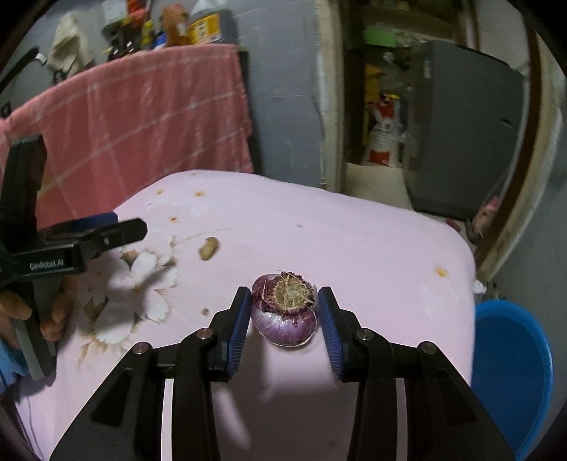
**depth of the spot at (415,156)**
approx. 901 millimetres

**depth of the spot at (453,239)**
approx. 168 millimetres

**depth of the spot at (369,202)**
approx. 229 millimetres

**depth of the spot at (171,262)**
approx. 186 millimetres

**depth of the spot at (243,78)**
approx. 520 millimetres

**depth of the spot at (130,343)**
approx. 111 millimetres

